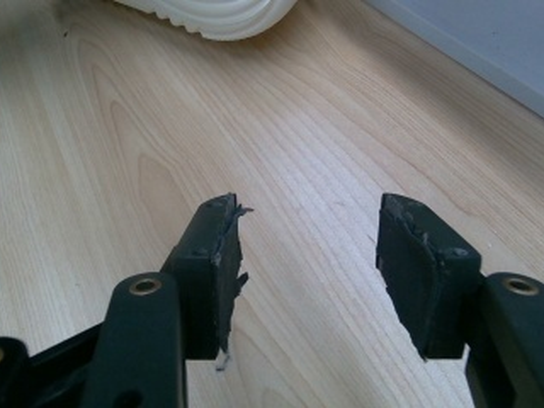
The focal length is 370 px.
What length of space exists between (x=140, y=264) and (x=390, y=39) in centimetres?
21.4

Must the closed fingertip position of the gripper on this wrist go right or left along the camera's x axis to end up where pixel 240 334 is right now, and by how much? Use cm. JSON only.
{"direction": "left", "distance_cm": 2.6}

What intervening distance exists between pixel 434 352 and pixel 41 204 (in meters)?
0.24

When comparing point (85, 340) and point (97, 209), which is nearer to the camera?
point (85, 340)

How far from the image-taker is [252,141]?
228mm

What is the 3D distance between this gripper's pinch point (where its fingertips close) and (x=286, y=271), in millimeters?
79

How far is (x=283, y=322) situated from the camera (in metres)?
0.17

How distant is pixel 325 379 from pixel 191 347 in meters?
0.11

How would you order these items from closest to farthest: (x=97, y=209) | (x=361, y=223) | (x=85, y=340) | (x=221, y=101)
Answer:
(x=85, y=340), (x=361, y=223), (x=97, y=209), (x=221, y=101)

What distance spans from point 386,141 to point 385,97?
3.4 cm

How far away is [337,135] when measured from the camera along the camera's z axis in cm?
21.9

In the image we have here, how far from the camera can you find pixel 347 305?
173 millimetres

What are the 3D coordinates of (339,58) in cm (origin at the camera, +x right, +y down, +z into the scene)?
(4.5, -9.8, 24.7)

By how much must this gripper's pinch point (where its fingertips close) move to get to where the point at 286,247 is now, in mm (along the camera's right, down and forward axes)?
(-4, 16, 80)

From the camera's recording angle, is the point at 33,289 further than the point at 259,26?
No

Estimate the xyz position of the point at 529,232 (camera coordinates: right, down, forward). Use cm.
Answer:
(12.3, 1.3, 17.3)

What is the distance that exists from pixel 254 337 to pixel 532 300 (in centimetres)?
13.2

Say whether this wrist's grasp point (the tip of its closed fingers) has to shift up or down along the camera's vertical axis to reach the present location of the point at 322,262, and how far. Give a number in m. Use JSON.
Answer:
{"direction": "down", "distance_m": 0.023}

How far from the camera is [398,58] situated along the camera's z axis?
0.780 ft

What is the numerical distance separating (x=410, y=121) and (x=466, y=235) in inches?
2.93

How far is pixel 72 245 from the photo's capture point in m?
0.22

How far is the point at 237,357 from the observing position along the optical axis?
0.17 m

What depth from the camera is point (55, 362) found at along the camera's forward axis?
2.50 inches

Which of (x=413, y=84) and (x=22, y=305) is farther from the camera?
(x=413, y=84)

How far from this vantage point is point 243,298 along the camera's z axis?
0.603 feet

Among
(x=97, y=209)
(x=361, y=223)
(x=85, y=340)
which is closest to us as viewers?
(x=85, y=340)

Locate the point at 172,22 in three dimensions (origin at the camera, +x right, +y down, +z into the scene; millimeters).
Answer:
(-76, -139, 283)
